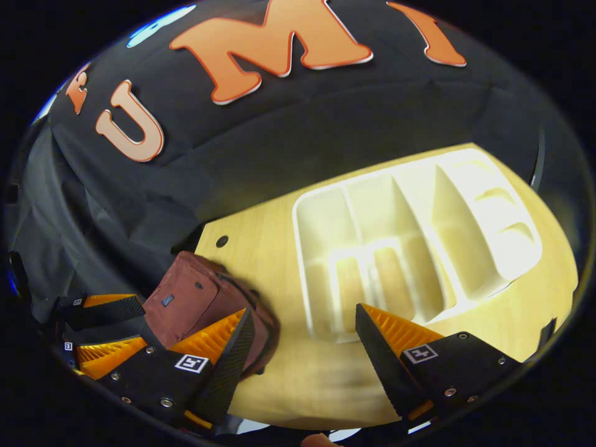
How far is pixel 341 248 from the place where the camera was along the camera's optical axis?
0.428 m

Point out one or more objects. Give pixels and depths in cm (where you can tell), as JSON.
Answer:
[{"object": "schoolbag", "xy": [187, 298], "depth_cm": 38.5}, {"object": "white bookshelf", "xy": [411, 242]}]

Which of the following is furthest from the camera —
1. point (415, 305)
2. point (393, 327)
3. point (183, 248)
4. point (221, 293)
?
point (183, 248)

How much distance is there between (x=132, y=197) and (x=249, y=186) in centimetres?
49.9

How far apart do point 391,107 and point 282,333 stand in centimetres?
67.7

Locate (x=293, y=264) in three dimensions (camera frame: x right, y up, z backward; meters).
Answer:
(-0.009, -0.110, -0.467)

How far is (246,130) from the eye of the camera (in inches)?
18.10

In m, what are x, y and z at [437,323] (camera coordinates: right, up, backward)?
(0.242, -0.193, -0.239)

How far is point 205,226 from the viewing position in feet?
2.518

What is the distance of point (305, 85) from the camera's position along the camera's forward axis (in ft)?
1.170

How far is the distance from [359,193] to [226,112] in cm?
38.6

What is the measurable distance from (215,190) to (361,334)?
24.85 inches

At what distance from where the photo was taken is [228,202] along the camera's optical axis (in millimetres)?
670

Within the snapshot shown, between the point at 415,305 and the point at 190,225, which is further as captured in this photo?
the point at 190,225

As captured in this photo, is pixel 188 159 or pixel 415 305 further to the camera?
pixel 188 159

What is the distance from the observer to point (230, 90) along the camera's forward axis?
351 mm

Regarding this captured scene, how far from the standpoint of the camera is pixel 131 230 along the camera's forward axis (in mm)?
609

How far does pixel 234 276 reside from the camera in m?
0.520
